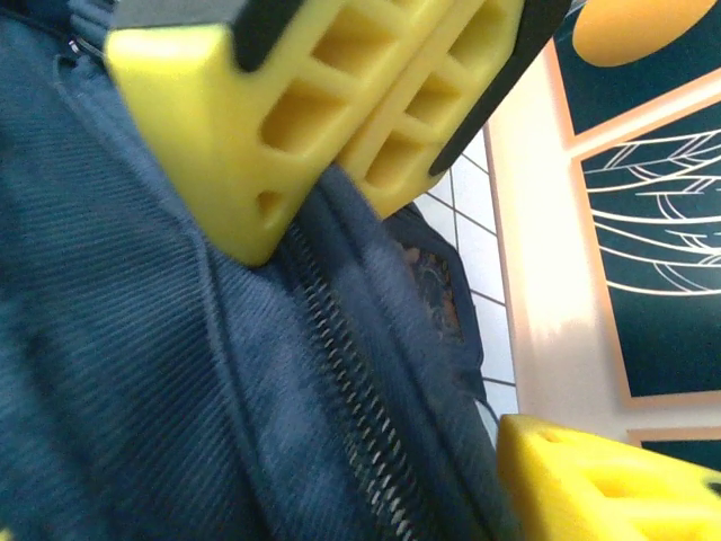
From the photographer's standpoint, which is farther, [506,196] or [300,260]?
[506,196]

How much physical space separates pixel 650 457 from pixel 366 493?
1.78 inches

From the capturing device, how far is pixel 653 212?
1.659 feet

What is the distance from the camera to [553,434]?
7.9 cm

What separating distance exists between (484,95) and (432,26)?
0.90 inches

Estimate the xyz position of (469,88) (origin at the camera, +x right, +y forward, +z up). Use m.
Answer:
(0.019, 0.078, 0.033)

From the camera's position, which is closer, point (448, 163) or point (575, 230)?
point (448, 163)

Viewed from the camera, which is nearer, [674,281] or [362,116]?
[362,116]

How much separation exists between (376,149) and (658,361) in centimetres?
50.6

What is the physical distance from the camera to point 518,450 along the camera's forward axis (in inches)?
2.92

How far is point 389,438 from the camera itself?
61 mm

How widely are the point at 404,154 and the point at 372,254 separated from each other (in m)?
0.03

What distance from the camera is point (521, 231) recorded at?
0.62 m

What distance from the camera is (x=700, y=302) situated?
1.475 ft

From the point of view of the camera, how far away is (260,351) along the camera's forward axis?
69 millimetres

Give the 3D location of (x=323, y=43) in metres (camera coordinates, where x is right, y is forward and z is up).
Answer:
(-0.005, 0.061, 0.032)

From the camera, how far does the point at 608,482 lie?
71mm

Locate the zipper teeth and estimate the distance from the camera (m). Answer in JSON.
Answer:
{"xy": [339, 373], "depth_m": 0.065}
